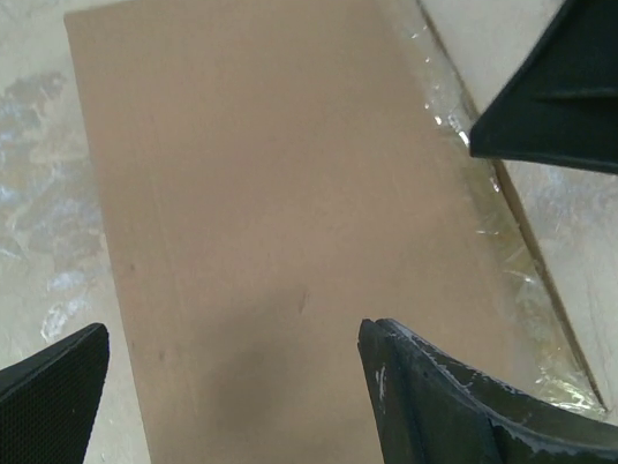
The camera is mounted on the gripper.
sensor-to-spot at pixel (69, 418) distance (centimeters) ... 11
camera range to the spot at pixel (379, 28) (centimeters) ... 26
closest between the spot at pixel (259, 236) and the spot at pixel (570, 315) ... spot at pixel (259, 236)
